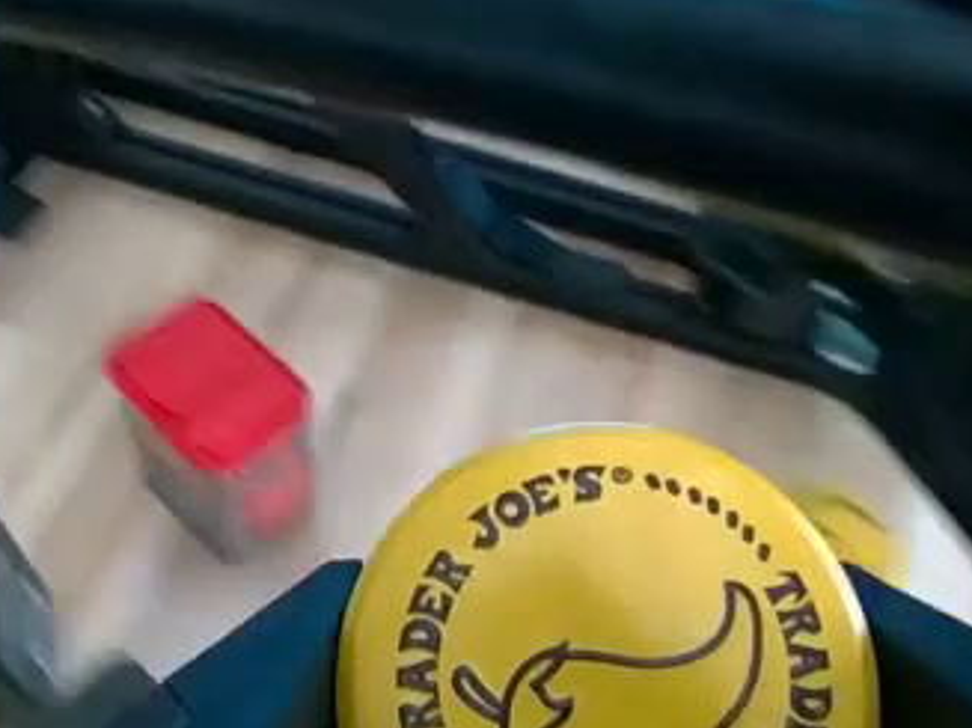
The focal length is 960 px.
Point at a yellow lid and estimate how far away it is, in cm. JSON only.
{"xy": [610, 676], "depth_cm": 7.8}
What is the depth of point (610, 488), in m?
0.08
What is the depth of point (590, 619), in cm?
8.0
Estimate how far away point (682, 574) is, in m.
0.08
